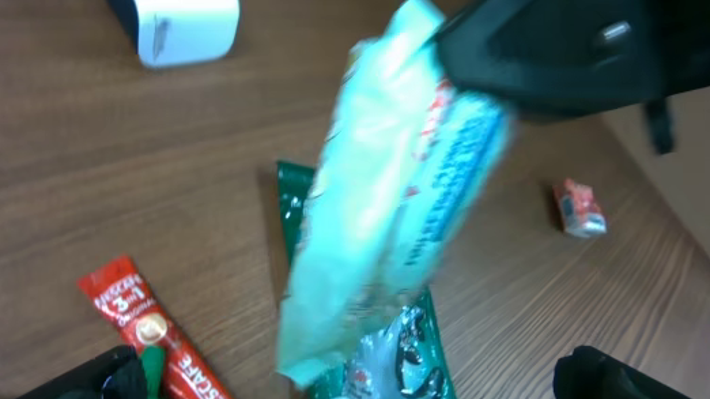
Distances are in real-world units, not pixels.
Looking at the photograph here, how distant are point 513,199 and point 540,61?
0.42 m

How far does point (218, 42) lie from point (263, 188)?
138 mm

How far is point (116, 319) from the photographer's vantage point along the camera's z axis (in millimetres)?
257

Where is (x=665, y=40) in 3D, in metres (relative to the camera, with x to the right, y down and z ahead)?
(0.103, -0.053, 0.146)

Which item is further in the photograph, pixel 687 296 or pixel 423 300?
pixel 687 296

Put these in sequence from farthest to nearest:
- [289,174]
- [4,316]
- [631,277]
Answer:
[631,277] > [289,174] > [4,316]

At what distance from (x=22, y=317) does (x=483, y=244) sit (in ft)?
1.30

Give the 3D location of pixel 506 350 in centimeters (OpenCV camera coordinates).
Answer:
(14.5, 14.4, 41.4)

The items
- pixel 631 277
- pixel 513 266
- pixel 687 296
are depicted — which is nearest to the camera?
pixel 513 266

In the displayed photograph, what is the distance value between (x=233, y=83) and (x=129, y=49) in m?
0.09

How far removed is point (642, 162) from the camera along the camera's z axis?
80.3 cm

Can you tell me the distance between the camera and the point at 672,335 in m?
0.58

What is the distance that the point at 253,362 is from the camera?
293mm

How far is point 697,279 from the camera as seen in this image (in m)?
0.70

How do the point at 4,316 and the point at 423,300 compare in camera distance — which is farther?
the point at 423,300

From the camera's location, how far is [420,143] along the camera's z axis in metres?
0.14

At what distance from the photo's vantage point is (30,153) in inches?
11.33

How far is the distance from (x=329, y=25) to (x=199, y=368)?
409mm

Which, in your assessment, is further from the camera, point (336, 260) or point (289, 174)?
point (289, 174)

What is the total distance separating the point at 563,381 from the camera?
97mm

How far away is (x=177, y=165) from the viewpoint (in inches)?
13.25

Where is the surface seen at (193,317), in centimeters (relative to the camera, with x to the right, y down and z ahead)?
(-10.6, 7.8, 28.8)

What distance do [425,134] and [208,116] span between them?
0.28 meters
